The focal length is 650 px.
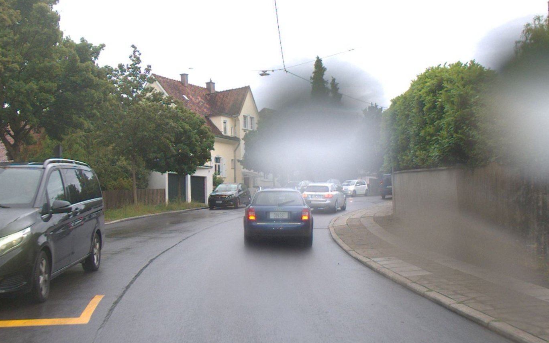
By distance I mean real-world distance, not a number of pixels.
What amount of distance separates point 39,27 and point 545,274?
1586 centimetres

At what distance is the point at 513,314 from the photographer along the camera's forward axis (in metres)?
7.57

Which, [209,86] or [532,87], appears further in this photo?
[209,86]

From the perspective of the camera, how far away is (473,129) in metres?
13.9

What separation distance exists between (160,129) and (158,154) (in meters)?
4.03

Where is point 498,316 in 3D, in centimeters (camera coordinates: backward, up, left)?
(-751, -158, -256)

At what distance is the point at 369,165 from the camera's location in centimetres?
6675

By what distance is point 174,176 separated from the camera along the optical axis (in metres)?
45.7

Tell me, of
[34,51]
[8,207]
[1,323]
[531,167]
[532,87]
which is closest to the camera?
[1,323]

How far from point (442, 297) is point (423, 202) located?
949 cm

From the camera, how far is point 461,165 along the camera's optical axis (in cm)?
1454

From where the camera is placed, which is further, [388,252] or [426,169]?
[426,169]

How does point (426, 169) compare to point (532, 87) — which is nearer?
point (532, 87)

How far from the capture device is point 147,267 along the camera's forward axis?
476 inches

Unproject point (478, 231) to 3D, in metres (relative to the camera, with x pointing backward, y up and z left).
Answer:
(-13.81, -1.21, -4.27)

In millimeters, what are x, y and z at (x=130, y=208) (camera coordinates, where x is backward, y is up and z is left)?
(-31677, -1745, 7081)

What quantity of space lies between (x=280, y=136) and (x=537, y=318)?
1736 inches

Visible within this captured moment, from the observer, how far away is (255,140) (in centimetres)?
5173

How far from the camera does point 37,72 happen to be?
64.8 feet

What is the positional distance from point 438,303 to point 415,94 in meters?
8.81

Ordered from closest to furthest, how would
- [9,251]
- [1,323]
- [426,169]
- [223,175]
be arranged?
[1,323], [9,251], [426,169], [223,175]

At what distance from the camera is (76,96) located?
2040 centimetres

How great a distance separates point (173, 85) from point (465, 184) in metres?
46.2
